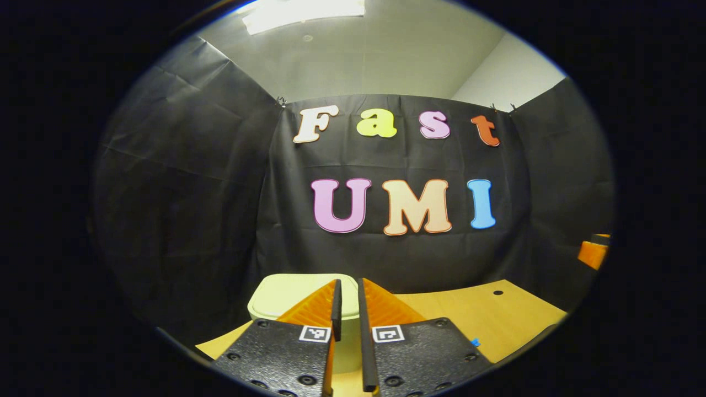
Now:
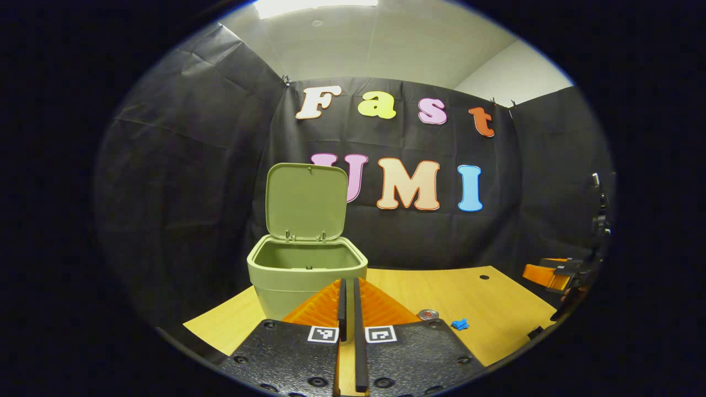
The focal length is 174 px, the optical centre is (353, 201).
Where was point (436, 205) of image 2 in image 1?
[447, 226]
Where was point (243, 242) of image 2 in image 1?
[249, 271]
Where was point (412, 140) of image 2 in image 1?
[416, 158]
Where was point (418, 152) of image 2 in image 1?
[424, 171]
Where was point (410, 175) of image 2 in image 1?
[418, 197]
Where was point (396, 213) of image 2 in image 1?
[405, 238]
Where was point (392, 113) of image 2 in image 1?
[393, 131]
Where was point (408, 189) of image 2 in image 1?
[417, 212]
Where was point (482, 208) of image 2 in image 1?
[495, 223]
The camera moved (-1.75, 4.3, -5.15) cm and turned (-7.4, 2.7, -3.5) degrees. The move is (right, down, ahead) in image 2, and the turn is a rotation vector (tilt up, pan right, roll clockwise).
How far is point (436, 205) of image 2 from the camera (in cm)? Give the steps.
Same point in image 1: (447, 226)
Lens distortion: too large to triangulate
Depth by eye ≈ 86.0 cm
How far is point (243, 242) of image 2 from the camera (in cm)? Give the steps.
Same point in image 1: (249, 271)
Lens distortion: too large to triangulate
Depth by eye ≈ 82.7 cm
